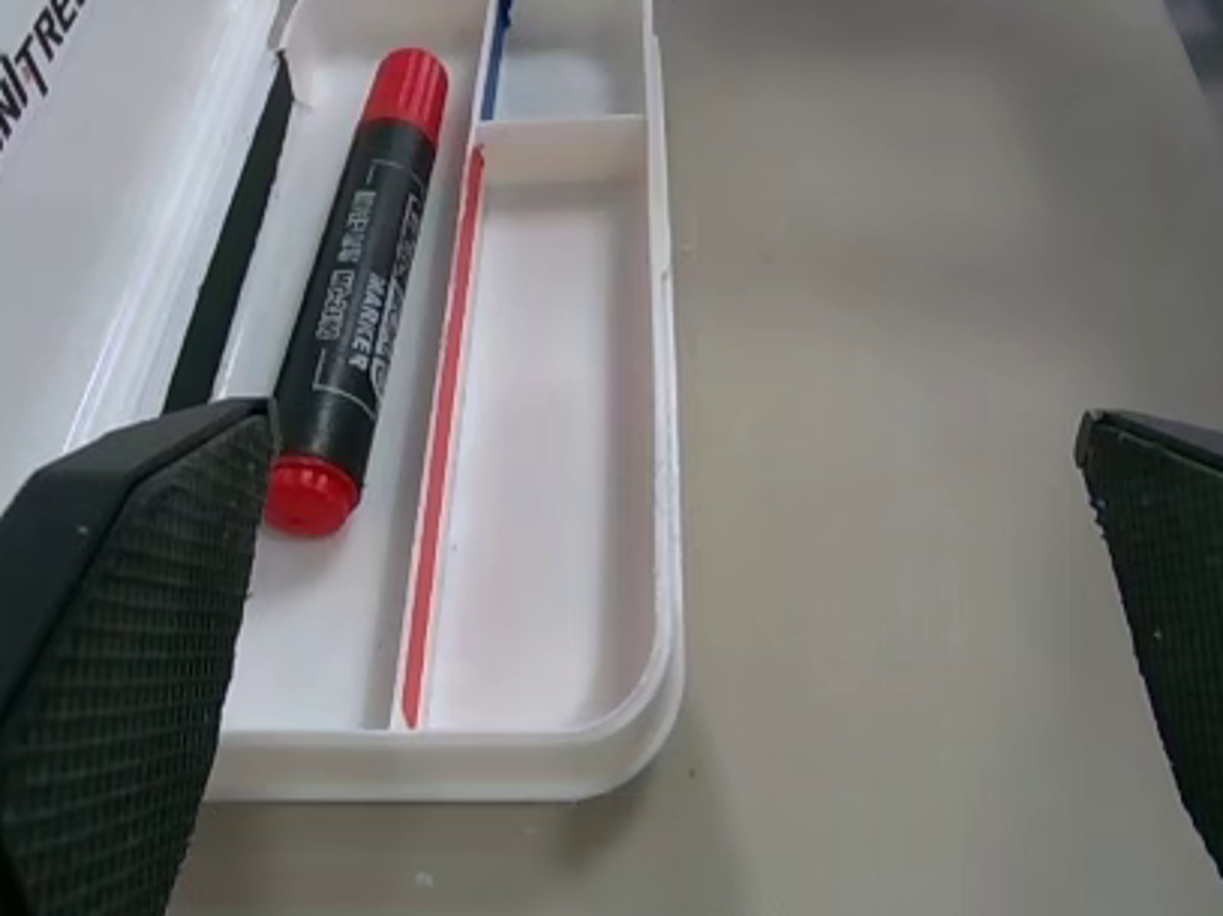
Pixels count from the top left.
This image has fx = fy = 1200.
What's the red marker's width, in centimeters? 1.5 centimeters
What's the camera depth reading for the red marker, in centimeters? 18.4 centimeters
